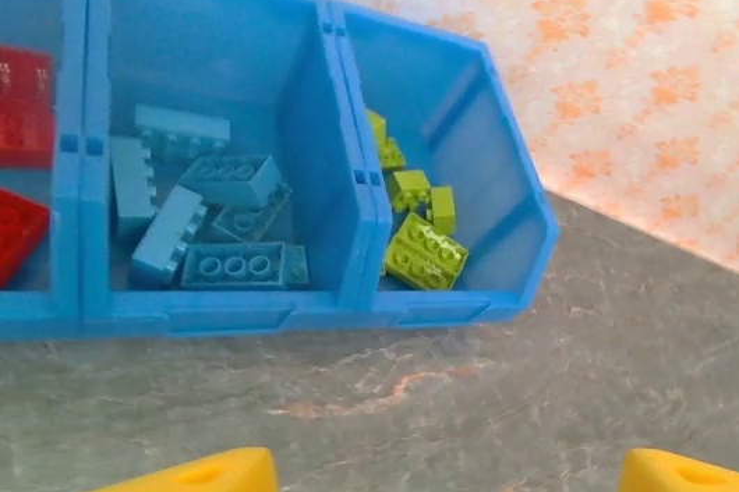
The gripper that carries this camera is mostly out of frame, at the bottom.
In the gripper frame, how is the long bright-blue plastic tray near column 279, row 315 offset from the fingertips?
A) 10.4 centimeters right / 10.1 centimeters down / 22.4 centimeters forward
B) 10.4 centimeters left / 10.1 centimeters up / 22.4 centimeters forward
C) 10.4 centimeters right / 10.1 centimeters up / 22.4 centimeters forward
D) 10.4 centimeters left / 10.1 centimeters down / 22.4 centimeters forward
D)

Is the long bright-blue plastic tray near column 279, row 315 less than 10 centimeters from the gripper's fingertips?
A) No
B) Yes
A)

